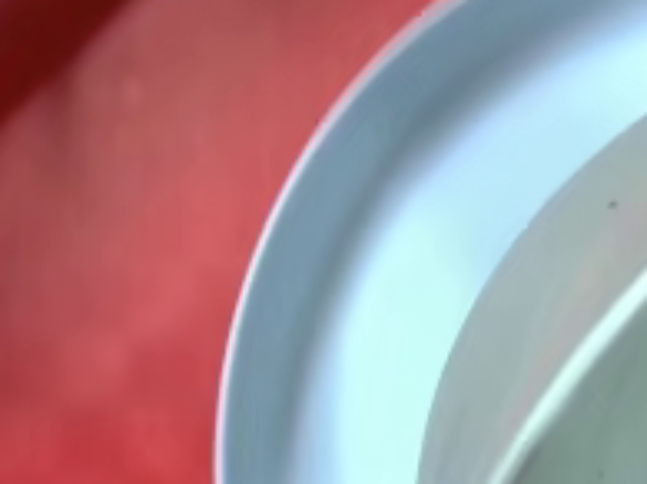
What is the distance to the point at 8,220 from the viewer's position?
217mm

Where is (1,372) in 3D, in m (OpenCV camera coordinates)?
(-0.061, 0.025, 0.213)

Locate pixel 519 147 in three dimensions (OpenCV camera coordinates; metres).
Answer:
(0.037, -0.018, 0.200)

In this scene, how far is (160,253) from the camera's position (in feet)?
0.695

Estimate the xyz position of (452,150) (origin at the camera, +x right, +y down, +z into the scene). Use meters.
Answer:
(0.025, -0.017, 0.199)

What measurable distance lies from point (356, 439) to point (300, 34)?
0.080 m

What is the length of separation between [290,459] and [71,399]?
4.6cm

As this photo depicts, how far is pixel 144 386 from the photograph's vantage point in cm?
20.8

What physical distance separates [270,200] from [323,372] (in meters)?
0.036

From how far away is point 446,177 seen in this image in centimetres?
20.0

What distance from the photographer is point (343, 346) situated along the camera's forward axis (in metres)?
0.197

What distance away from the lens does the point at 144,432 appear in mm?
207

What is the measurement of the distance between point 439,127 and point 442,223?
0.059 ft

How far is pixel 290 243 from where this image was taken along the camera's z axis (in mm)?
191

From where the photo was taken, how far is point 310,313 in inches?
7.68

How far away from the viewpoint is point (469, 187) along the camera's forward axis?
0.200 m
